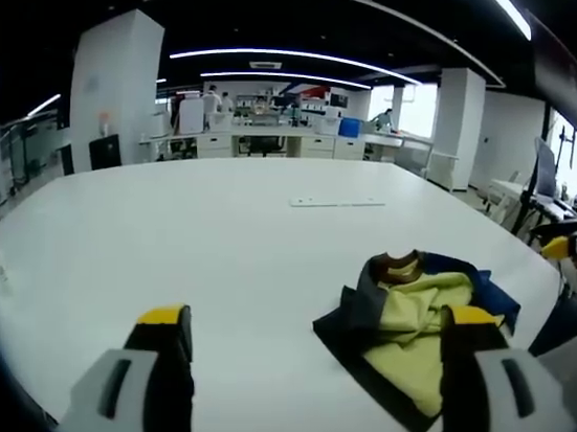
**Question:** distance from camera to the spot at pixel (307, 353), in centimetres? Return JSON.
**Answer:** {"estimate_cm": 22.7}

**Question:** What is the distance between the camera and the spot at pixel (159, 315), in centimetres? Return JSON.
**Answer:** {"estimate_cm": 8.4}

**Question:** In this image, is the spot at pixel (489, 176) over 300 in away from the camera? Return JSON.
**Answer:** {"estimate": false}

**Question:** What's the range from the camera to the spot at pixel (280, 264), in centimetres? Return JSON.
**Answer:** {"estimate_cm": 38.1}

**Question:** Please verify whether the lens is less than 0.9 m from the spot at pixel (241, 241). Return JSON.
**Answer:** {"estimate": true}

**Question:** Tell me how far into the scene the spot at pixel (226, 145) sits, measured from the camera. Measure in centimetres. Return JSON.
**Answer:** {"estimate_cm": 226.6}

